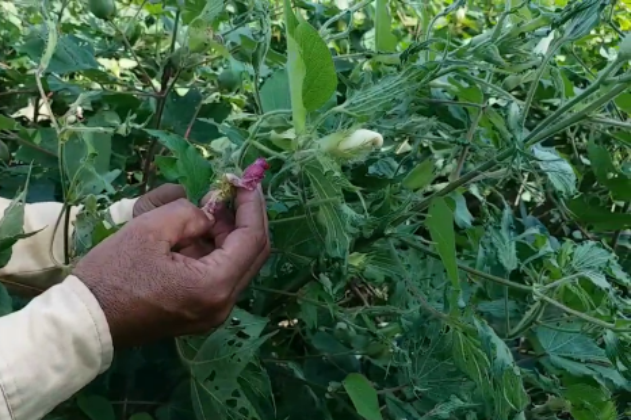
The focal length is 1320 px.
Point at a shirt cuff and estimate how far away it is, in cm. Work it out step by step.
Position in the image: (46, 350)
Opposite edges: (6, 401), (94, 296)
Size in pixels = sqrt((94 - 6)**2 + (401 - 296)**2) = 137 px
Physical size ~ 10.4 cm
Depth = focal length * physical size / size in pixels = 1320 * 10.4 / 137 = 100.2 cm
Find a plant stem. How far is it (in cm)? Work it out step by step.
Position in the image: (519, 287)
Opposite edges: (400, 239), (627, 331)
Size in pixels = sqrt((627 - 400)**2 + (331 - 239)**2) = 245 px
Physical size ~ 20.1 cm
Depth = focal length * physical size / size in pixels = 1320 * 20.1 / 245 = 108.3 cm
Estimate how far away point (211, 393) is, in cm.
110.4
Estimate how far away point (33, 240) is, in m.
1.236
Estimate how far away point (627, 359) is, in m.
1.072
